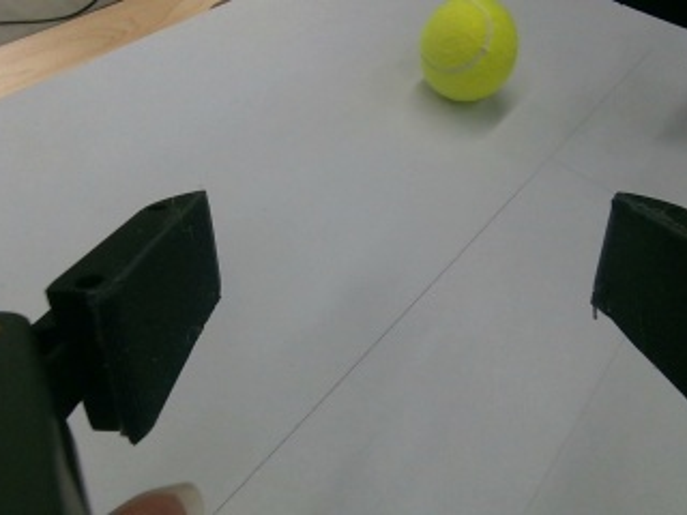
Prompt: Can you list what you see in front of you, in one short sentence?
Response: I see a yellow tennis ball, two gripper jaws, a fingertip at the bottom edge, and part of a dark cable in a top corner.

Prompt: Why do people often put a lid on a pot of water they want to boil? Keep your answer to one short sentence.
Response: A lid traps heat, so the water boils sooner.

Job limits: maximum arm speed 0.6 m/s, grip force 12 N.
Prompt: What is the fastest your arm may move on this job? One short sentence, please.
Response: My arm may move at up to 0.6 m/s.

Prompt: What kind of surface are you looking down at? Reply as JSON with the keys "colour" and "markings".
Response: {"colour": "white or pale grey", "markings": "thin straight lines"}

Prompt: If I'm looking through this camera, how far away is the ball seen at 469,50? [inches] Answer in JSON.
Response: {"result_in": 11.2}

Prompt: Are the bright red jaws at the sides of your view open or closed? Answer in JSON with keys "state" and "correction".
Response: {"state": "open", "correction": "The jaws are black or very dark, not bright red."}

